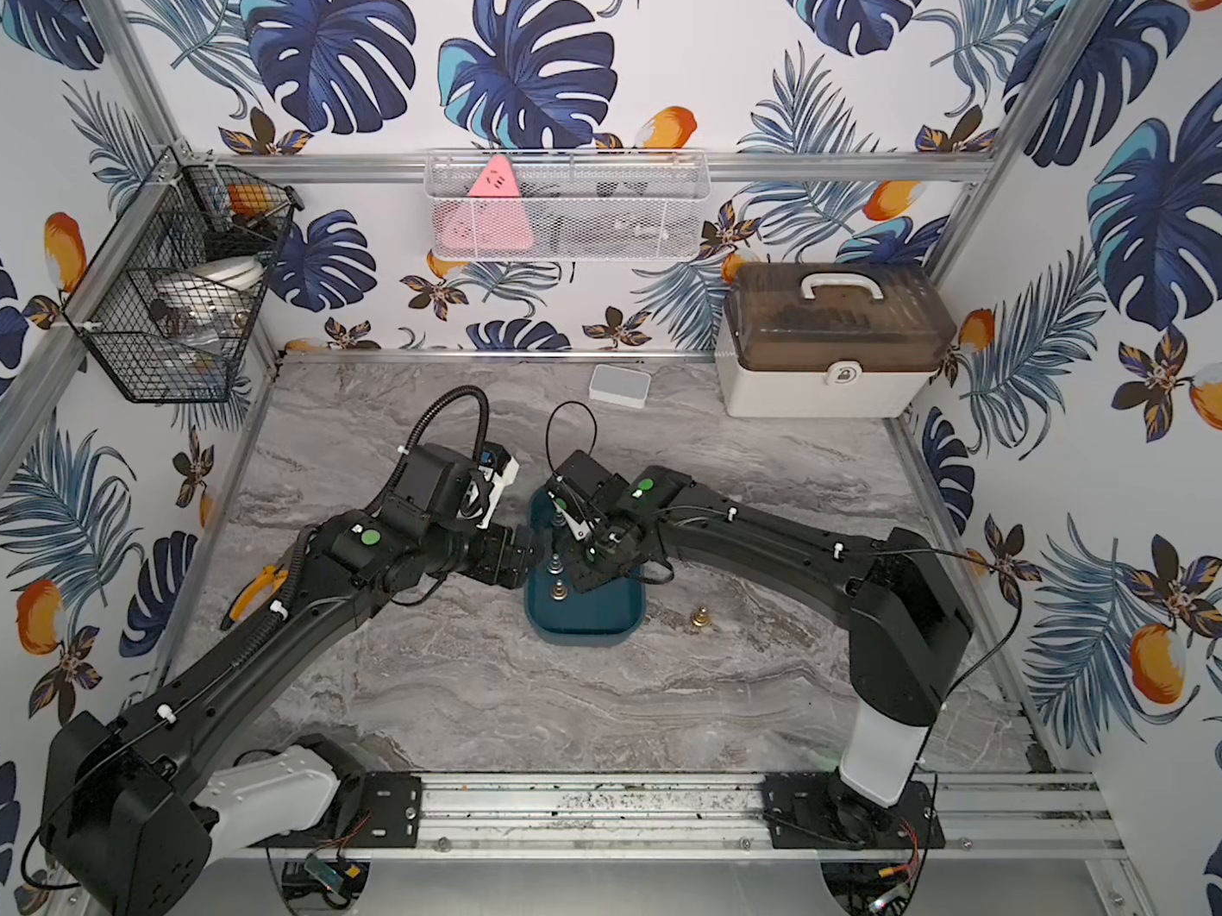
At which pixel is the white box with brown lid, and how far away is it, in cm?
(783, 354), 104.3 cm
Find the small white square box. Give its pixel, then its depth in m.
(623, 385), 1.174 m
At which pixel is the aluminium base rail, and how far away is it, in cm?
(505, 812), 77.4 cm
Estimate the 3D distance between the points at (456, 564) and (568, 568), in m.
0.16
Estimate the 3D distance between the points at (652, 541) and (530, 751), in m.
0.38
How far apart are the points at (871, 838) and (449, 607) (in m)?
0.57
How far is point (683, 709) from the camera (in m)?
0.84
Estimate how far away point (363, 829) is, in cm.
74.1
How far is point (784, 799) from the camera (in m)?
0.77
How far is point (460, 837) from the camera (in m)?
0.75
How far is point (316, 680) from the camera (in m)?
0.86
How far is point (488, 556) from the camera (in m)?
0.69
